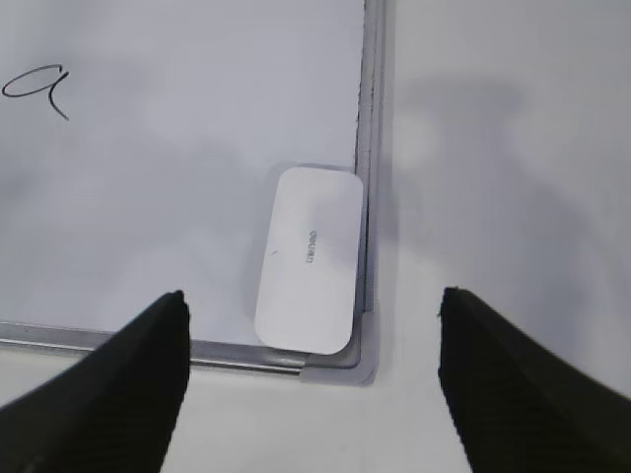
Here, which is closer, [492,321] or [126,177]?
[492,321]

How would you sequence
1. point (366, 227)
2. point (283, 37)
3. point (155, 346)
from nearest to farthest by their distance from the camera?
point (155, 346)
point (366, 227)
point (283, 37)

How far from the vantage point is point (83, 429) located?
2.72 inches

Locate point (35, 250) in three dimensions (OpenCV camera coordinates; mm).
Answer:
(-207, 24, 358)

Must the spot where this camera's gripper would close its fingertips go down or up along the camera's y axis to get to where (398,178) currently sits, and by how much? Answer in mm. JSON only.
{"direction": "up", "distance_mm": 58}

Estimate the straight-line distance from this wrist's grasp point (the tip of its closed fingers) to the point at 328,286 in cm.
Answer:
19.3

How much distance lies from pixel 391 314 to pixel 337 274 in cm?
5.9

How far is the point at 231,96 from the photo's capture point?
0.423 meters

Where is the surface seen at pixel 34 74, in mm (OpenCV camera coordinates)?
(-252, -128, 434)

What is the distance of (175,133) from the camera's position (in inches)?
15.95

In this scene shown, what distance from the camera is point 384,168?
397mm

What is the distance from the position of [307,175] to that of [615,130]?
0.272 meters

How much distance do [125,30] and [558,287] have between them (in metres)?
0.434

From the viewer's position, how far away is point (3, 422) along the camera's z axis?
0.226 ft

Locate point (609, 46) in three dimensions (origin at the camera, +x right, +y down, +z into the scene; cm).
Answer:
(27.4, -16.2, 45.8)

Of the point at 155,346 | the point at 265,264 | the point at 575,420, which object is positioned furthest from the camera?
the point at 265,264

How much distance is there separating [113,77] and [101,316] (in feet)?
0.712

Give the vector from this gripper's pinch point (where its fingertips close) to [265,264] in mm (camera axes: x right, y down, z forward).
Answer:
(-33, 5, 199)

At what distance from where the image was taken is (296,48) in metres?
0.449

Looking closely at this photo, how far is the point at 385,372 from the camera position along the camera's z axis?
1.080 ft

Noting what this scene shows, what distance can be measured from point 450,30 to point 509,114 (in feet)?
0.355

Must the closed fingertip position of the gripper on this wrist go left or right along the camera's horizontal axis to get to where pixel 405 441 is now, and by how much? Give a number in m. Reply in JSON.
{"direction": "right", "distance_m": 0.057}

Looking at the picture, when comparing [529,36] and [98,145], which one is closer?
[98,145]

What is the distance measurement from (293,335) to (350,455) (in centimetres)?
8.5

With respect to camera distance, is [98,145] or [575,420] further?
[98,145]

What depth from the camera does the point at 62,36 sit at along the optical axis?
0.454m

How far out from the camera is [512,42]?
0.459 m
